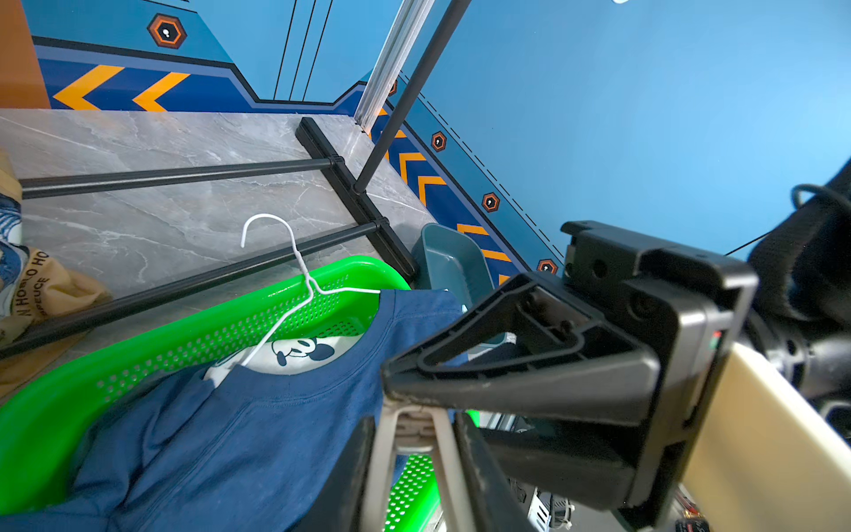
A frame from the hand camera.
Sideways move to line up with the pale grey-white clothespin at (410,442), please. I need it in mm. Roughly 2 mm left.
Could you estimate how far the pale grey-white clothespin at (410,442) is from the camera, in mm? Its depth is about 93 mm.
